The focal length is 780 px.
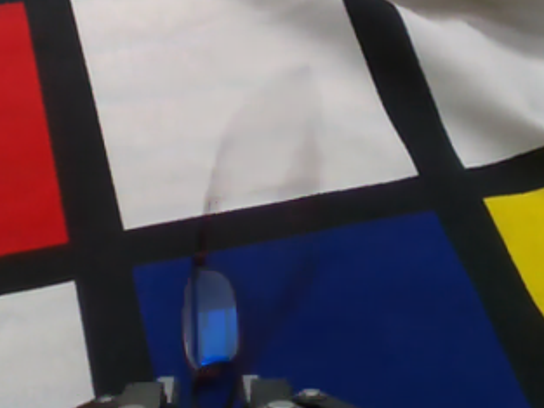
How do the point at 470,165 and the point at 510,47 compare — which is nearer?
the point at 470,165

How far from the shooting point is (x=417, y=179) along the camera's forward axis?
1.372 feet

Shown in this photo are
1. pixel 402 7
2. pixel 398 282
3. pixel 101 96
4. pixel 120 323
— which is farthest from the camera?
pixel 402 7

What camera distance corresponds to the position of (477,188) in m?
0.421

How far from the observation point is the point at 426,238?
1.309 feet

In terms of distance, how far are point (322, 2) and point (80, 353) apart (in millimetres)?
254

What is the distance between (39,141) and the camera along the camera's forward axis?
0.400m

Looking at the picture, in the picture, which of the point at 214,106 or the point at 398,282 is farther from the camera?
the point at 214,106

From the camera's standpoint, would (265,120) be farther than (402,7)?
No

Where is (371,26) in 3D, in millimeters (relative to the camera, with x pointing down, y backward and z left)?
(-104, -463, -58)

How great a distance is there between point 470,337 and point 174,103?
19.3 cm

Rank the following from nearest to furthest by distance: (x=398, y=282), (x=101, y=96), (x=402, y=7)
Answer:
(x=398, y=282) → (x=101, y=96) → (x=402, y=7)

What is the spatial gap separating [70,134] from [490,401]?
241 millimetres

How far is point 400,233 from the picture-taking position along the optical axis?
0.398 metres

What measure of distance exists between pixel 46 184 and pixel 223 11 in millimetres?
159

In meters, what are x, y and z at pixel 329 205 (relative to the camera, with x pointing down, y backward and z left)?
(0.001, -0.402, -0.029)

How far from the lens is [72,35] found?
1.455 ft

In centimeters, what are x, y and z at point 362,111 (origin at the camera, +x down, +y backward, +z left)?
(-5.1, -43.9, -5.0)

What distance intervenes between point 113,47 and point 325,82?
123 mm

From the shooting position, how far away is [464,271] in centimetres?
39.1

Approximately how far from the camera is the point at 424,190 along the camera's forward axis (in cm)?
41.5

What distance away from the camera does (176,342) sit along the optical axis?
13.77 inches

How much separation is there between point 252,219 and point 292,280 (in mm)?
38
